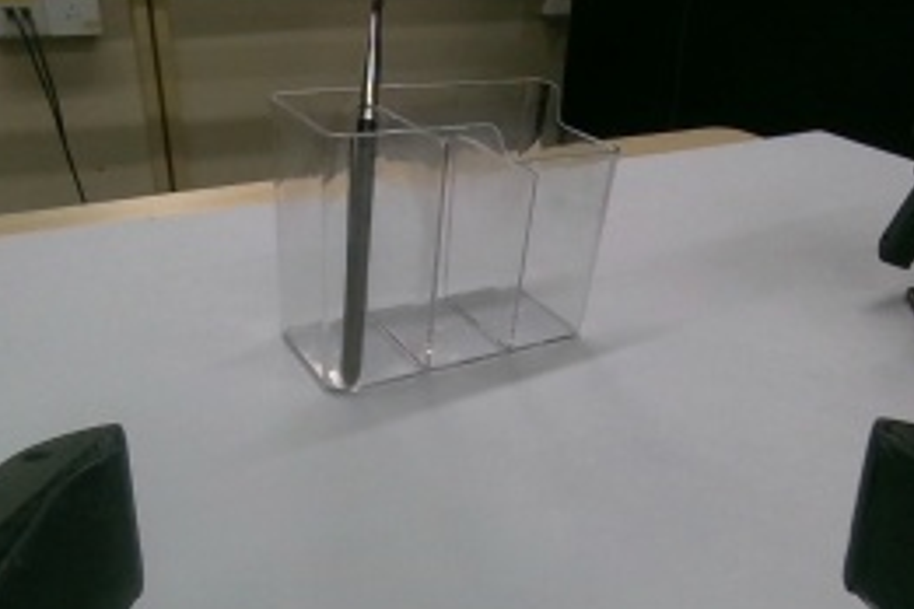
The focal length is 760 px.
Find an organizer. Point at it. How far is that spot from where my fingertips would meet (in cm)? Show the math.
Where the fingertips would meet: at (487, 446), depth ≈ 11.2 cm
Organizer: at (492, 176), depth ≈ 27.6 cm
Ahead = object depth - fingertip depth = 27.6 - 11.2 = 16.4 cm
Right of the fingertips ≈ 1.7 cm
Down from the fingertips ≈ -8.8 cm
Distance = √(ahead² + right² + down²) = √(16.4² + 1.7² + (-8.8)²) = 18.7 cm
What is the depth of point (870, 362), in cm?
34.5
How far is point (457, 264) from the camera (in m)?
0.29
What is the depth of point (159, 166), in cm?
147.4
